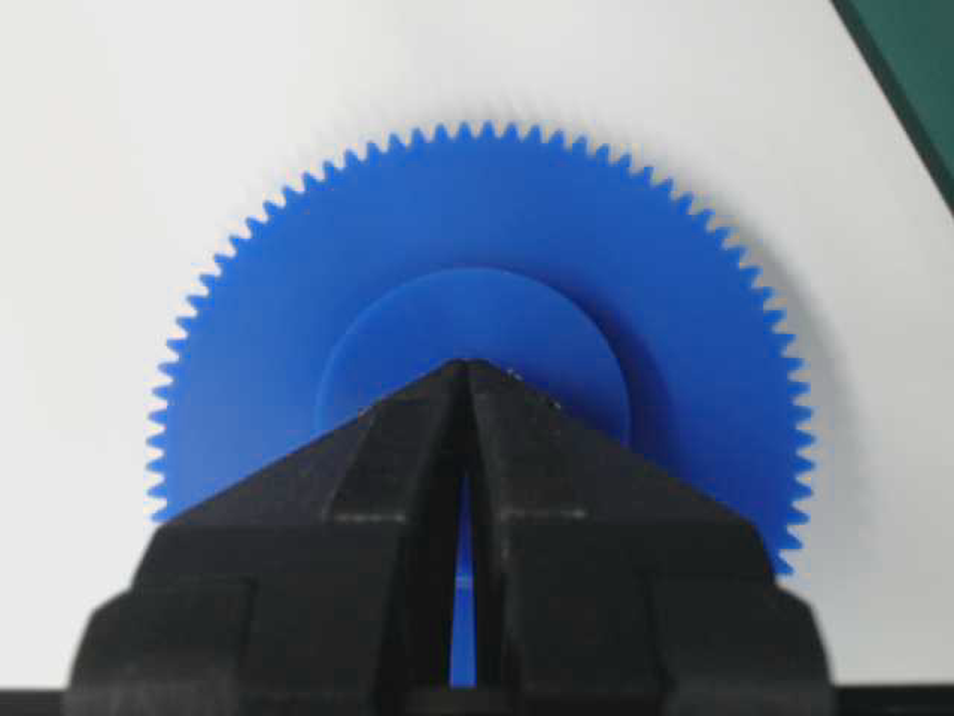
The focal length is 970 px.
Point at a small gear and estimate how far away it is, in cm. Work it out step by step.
Position in the image: (297, 390)
Endpoints: (194, 309), (800, 363)
Span in the image = sqrt((800 - 194)^2 + (363 - 309)^2) = 608 px
Actual span: about 10.8 cm
Distance from the camera = focal length * actual span / span in the image = 970 * 10.8 / 608 = 17.2 cm
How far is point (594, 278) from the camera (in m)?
0.172
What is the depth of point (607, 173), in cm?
17.3
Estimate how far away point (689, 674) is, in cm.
6.4
